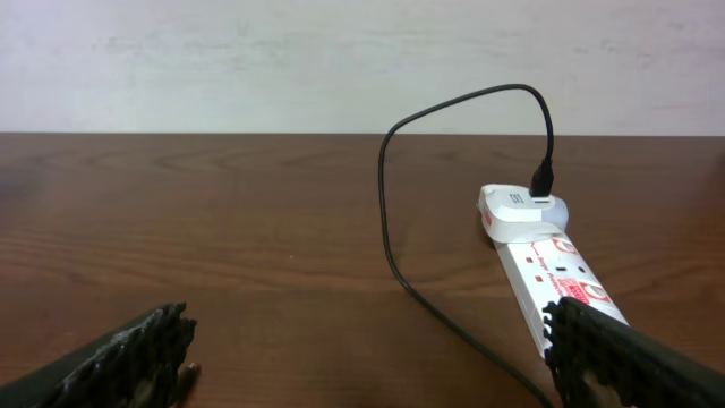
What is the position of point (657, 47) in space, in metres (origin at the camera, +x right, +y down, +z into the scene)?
(0.421, -0.219, 0.513)

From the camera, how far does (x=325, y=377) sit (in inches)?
9.84

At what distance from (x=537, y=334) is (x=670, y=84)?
509 millimetres

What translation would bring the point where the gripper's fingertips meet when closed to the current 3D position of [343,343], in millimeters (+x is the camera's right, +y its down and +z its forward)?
(-11, 70, 178)

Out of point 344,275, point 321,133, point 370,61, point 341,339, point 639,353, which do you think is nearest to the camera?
point 639,353

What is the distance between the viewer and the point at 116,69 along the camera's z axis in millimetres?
568

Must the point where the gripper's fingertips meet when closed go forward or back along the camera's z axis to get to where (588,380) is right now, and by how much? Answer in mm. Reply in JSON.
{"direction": "back", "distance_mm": 21}

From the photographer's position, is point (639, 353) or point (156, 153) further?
point (156, 153)

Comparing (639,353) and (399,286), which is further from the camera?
(399,286)

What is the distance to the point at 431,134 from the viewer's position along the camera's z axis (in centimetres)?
59.1

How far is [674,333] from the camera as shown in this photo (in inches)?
10.87

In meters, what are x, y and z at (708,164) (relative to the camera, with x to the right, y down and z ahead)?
(0.472, -0.050, 0.492)

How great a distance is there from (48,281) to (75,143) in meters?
0.39

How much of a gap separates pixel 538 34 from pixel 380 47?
0.734ft

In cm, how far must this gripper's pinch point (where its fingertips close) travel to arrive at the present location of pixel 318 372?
18.2

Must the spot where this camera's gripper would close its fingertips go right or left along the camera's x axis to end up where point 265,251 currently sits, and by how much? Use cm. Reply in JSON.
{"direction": "left", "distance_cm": 9.3}

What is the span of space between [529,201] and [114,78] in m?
0.62

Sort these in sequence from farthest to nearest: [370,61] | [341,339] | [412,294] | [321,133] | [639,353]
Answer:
[321,133], [370,61], [412,294], [341,339], [639,353]

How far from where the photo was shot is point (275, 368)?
258 mm

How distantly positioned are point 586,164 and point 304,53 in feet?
1.40

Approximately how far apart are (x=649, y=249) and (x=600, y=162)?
18.2 centimetres

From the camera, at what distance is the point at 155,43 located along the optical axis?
0.55m

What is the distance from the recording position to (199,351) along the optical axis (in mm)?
272

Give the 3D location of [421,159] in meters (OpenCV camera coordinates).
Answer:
(0.088, -0.060, 0.518)

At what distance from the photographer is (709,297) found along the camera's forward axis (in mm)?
304

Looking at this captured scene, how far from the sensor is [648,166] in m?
0.49

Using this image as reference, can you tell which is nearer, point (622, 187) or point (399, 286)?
point (399, 286)
